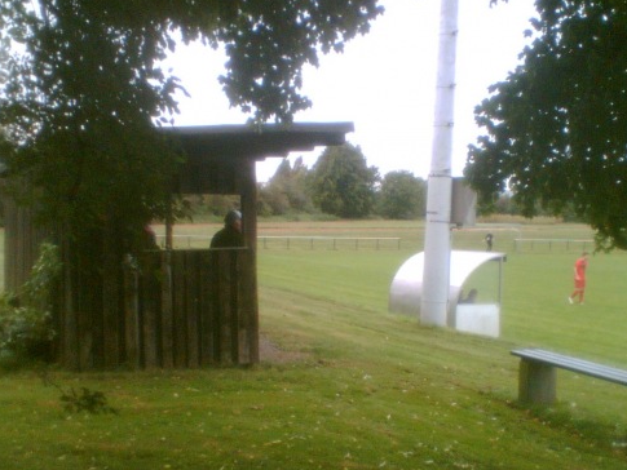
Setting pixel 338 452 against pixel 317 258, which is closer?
pixel 338 452

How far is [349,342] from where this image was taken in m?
14.1

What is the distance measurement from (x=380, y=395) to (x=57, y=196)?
5.09 m

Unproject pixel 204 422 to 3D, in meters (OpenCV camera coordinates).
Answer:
(-0.97, 1.68, 8.25)

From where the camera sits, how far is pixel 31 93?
18.9ft

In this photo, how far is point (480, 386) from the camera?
1122 centimetres

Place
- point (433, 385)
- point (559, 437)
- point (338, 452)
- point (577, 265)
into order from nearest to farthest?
point (338, 452), point (559, 437), point (433, 385), point (577, 265)

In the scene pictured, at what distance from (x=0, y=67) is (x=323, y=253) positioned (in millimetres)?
37107

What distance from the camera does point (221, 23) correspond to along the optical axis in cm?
778

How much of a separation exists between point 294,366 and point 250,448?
3985mm

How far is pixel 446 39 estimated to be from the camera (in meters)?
17.1

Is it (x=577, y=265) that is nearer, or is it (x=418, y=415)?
(x=418, y=415)

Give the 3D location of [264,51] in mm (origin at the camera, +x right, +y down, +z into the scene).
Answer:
(-432, -1623, 8141)

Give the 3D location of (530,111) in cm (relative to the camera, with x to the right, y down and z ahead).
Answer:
(181, -103, 764)

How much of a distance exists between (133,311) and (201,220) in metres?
1.49

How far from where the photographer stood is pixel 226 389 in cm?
989

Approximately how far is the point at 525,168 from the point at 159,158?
136 inches

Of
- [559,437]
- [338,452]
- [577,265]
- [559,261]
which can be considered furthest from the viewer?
[559,261]

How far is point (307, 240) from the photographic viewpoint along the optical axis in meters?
36.4

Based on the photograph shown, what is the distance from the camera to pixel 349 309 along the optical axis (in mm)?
20674

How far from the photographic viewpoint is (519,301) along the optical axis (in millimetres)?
28105

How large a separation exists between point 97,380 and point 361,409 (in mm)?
3042
